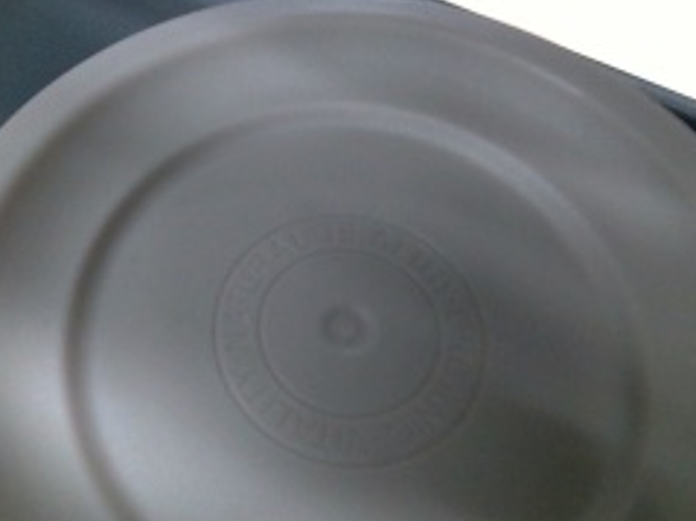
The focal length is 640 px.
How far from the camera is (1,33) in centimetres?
18.3

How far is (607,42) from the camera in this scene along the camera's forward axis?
0.231m

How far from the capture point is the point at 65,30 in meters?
0.186

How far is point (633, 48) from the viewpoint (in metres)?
0.231

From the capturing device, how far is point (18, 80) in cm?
17.5

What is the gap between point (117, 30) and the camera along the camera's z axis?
0.620 feet

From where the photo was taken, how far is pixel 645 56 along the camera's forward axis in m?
0.230

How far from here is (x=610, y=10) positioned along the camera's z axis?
239 millimetres
